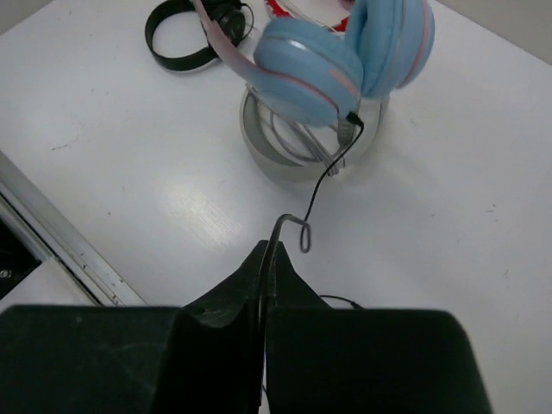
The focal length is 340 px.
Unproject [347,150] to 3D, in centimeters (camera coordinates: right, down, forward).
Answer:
(7.9, -6.7, 42.3)

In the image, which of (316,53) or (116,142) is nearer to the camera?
(316,53)

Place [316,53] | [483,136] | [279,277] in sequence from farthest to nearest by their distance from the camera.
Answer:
[483,136] → [316,53] → [279,277]

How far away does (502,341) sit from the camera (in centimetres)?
41.2

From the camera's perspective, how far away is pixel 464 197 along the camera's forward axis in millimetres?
476

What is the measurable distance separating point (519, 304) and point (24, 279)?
0.636 meters

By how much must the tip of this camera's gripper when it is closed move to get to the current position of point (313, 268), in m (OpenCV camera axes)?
(0.045, 0.065, 0.294)

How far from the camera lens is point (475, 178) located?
48.5cm

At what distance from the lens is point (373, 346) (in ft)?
0.102

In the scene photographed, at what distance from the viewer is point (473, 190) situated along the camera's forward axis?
0.479 metres

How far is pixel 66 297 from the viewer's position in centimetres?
42.6

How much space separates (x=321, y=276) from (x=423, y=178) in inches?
8.08

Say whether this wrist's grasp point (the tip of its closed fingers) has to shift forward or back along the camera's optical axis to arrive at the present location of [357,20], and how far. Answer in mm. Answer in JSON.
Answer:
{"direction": "forward", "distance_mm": 128}

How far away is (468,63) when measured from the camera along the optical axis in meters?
0.556

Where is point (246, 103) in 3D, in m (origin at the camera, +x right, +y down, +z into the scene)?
(-0.053, -0.143, 0.481)

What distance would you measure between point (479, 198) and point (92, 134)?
1.897 ft

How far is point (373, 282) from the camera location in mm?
436

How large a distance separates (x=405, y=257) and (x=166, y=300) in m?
0.316

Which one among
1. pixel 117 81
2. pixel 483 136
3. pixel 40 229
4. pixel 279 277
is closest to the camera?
pixel 279 277

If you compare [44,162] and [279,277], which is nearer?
[279,277]

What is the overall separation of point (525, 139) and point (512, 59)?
0.153 meters

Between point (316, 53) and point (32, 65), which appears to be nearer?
point (316, 53)

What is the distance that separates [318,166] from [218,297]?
35.9cm

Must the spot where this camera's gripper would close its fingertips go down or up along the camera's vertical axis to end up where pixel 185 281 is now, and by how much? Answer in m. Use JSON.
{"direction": "down", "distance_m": 0.081}

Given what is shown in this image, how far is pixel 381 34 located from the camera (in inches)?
10.13

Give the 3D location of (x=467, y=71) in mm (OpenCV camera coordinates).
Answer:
(301, -219, 550)

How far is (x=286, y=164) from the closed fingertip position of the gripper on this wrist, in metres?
0.301
